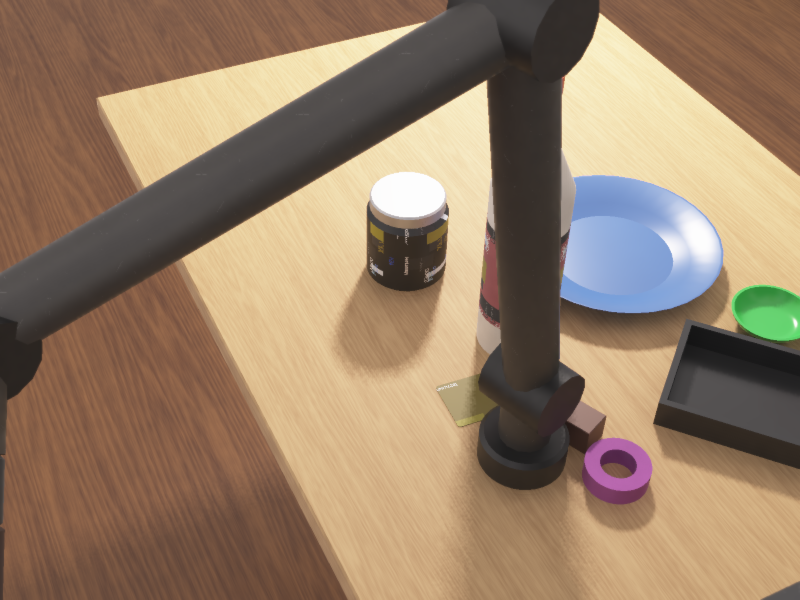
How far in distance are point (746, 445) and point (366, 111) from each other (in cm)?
54.8

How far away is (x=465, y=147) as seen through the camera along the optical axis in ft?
4.42

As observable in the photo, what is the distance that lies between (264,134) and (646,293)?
2.027ft

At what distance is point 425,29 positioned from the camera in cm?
64.1

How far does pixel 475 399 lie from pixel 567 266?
0.21 meters

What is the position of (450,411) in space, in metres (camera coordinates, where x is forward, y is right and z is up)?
(1.038, 0.047, -0.103)

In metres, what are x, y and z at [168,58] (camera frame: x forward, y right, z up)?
(2.987, -0.618, 0.645)

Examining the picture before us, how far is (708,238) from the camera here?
1.20 meters

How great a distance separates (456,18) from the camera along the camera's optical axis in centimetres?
63.6

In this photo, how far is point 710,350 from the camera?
1099 mm

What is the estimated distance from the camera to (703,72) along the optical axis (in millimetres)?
2985

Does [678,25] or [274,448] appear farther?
[678,25]

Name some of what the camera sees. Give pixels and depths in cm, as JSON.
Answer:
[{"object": "jar", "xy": [406, 231], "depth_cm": 110.0}, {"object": "bowl", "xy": [768, 313], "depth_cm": 113.8}]

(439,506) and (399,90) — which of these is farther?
(439,506)

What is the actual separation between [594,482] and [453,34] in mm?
470

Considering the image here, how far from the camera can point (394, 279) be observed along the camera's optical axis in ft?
3.74

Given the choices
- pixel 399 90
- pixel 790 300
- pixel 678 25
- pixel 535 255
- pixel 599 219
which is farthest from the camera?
pixel 678 25

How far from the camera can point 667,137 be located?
1.37 metres
